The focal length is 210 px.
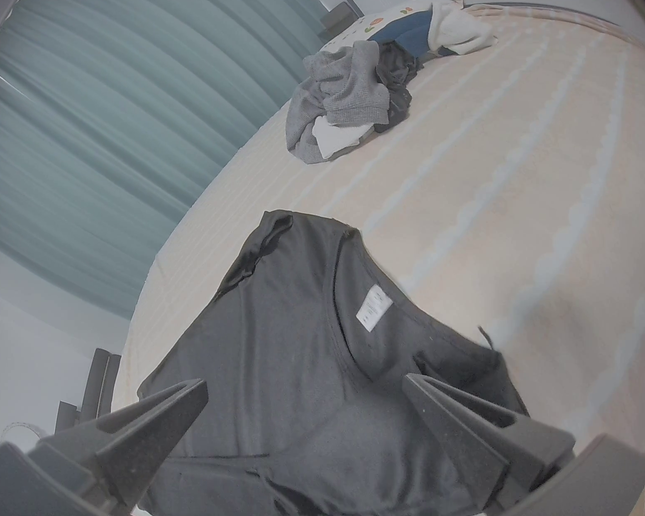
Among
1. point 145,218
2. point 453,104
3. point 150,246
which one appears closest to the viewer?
point 453,104

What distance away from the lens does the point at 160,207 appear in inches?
52.58

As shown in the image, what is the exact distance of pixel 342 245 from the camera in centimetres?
22.9

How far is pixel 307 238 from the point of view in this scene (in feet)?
0.892

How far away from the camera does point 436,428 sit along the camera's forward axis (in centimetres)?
6.2

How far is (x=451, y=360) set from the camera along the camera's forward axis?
12.2cm

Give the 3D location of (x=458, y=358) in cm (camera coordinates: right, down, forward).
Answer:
(9.1, 6.3, 12.0)

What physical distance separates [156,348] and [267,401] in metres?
0.470

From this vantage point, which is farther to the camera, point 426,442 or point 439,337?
point 439,337

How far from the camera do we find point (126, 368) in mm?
569

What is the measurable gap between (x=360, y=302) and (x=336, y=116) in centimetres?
27.2

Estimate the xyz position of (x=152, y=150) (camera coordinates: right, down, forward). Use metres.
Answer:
(-1.105, -0.748, 1.090)

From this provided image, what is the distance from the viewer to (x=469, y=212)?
169 millimetres

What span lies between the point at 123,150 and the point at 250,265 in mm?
1566

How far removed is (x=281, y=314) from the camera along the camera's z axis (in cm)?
23.8

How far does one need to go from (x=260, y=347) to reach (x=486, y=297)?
22.5 cm

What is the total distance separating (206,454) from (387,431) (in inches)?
9.31

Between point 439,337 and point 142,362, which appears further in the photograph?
point 142,362

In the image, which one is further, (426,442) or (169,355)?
(169,355)

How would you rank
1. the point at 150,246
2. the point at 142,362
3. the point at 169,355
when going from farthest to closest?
the point at 150,246 > the point at 142,362 > the point at 169,355

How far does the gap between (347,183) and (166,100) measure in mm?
1475

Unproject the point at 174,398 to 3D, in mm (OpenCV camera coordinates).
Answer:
(-54, 51, 58)

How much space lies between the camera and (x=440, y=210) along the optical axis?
0.187m
